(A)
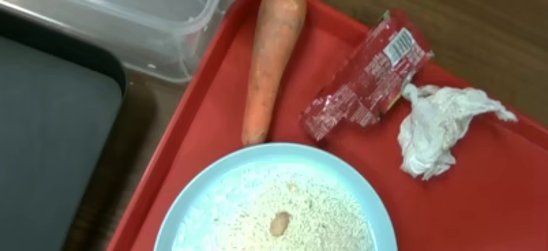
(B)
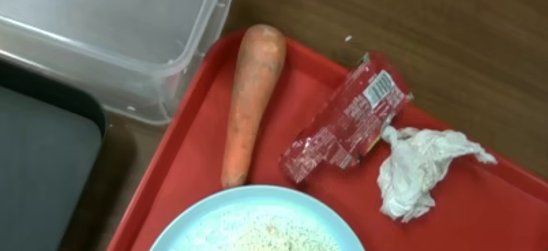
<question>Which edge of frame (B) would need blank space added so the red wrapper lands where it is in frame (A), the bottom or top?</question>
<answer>Bottom.</answer>
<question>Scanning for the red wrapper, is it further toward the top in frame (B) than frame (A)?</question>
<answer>No.</answer>
